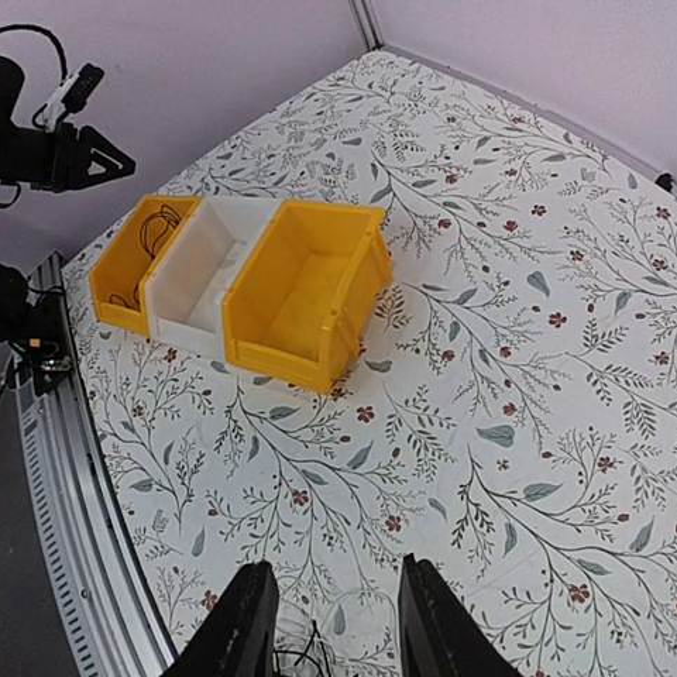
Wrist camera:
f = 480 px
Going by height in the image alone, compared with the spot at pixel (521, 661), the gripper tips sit higher.
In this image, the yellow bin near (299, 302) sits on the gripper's left.
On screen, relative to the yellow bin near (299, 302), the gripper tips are lower.
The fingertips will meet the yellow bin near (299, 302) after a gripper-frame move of 0.030 m to the left, 0.103 m down and 0.426 m forward.
